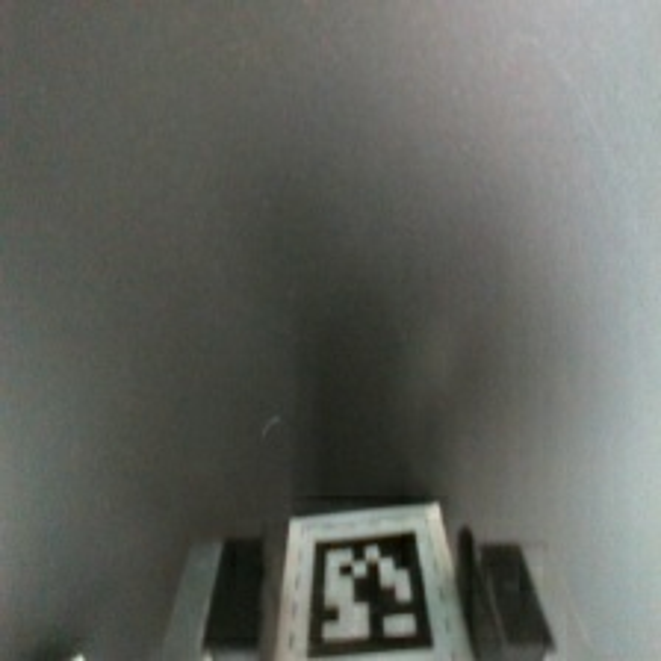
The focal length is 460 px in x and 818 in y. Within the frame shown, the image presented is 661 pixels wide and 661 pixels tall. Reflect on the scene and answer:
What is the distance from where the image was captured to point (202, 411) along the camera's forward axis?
0.311 feet

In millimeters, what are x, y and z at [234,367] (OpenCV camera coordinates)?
(-20, 5, 93)

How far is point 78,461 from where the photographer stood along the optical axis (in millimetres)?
97

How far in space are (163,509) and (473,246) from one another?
0.070 m

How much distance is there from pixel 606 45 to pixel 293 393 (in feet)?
0.223

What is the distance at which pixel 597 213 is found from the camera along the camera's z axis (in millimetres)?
88

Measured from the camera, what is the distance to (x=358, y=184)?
0.088 metres

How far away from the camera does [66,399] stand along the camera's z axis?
95 mm

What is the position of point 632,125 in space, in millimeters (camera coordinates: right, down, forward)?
(54, -21, 85)

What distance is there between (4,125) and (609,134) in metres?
0.112

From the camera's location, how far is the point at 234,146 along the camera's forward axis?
8.7 centimetres

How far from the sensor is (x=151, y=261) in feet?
0.297

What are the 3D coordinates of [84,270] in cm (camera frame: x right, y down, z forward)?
(-4.9, -0.6, 9.1)

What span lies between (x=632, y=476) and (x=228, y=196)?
0.087 meters

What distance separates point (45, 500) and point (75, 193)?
0.038 metres

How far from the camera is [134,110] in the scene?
0.087 metres

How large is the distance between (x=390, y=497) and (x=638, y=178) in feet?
0.190

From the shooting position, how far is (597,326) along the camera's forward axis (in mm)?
91
